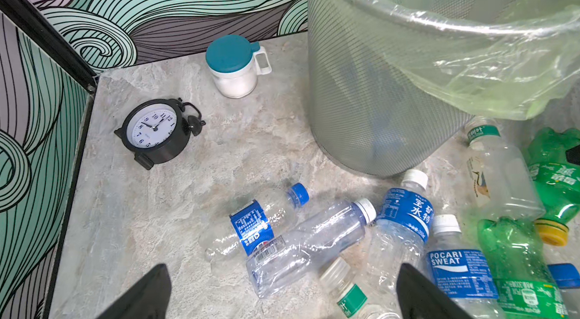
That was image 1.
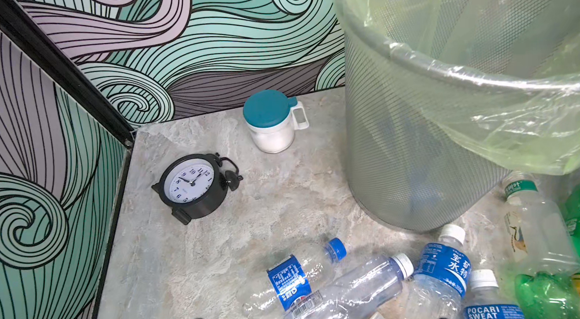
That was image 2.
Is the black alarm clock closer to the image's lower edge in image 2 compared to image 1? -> yes
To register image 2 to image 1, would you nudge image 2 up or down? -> up
